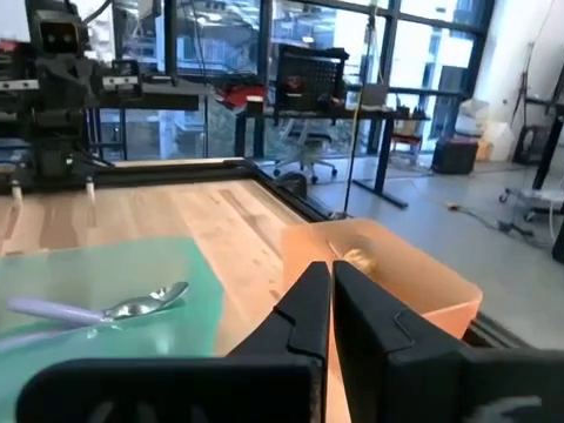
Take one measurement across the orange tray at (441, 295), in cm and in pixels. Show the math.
Real size ~ 20.5 cm
Edge pixels: (282, 237), (480, 300)
Apparent size = sqrt((480 - 282)**2 + (300 - 237)**2) = 208 px
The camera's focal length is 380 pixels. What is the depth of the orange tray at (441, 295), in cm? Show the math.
Distance from the camera = focal length * real size / apparent size = 380 * 20.5 / 208 = 37.5 cm
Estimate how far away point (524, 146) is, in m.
5.242
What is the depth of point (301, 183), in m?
0.755
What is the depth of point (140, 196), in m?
0.666
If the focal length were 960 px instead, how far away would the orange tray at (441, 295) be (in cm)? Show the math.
Distance from the camera = focal length * real size / apparent size = 960 * 20.5 / 208 = 94.6 cm
